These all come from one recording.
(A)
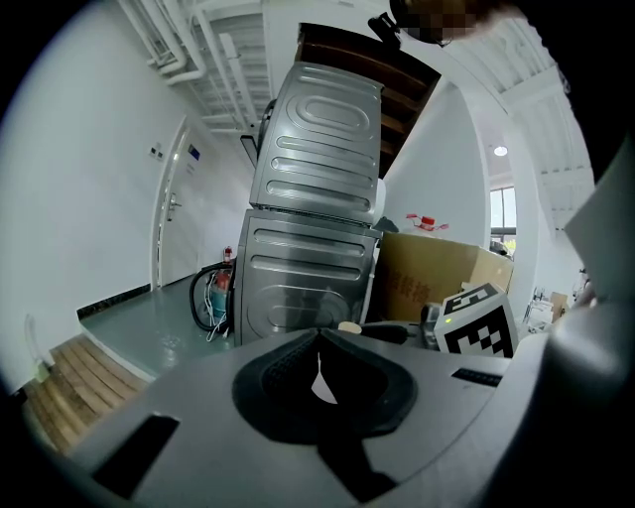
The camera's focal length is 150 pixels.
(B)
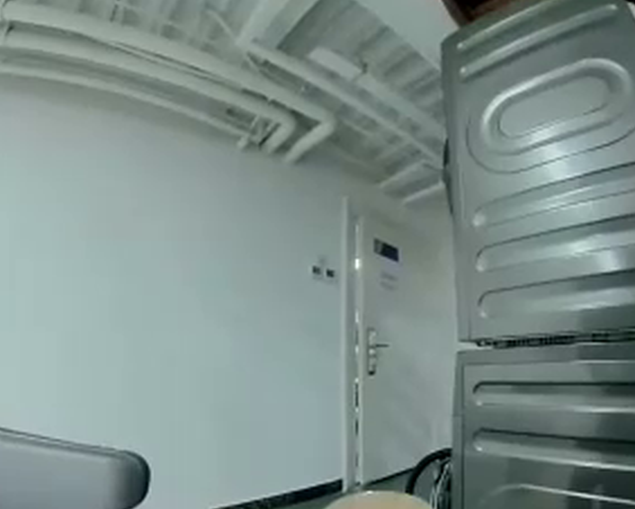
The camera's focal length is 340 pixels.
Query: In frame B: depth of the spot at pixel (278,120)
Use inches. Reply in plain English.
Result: Around 82.6 inches.
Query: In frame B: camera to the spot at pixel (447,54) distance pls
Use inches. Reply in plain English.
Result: Roughly 34.0 inches.
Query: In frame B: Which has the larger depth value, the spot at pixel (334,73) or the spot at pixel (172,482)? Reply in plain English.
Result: The spot at pixel (334,73) is the farther one.
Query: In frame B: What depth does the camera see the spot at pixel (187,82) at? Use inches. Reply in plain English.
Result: It's about 71.0 inches away.
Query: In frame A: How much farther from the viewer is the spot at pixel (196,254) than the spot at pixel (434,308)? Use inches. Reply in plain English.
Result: Close to 75.2 inches.
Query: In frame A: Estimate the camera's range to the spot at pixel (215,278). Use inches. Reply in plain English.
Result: Estimated at 42.7 inches.
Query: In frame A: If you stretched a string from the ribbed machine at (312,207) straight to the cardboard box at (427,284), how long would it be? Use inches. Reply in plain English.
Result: They're about 20.7 inches apart.
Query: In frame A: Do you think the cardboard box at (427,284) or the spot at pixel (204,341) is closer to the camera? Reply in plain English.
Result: The cardboard box at (427,284) is the nearer one.
